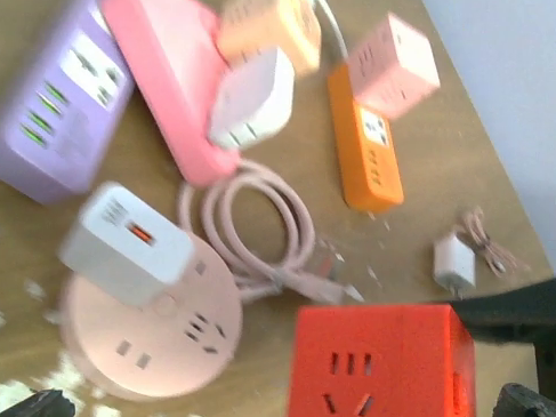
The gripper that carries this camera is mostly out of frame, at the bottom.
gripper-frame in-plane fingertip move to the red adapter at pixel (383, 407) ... right by 3cm; down by 4cm
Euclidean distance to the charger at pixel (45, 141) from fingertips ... 21cm
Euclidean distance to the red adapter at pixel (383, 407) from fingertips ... 7cm
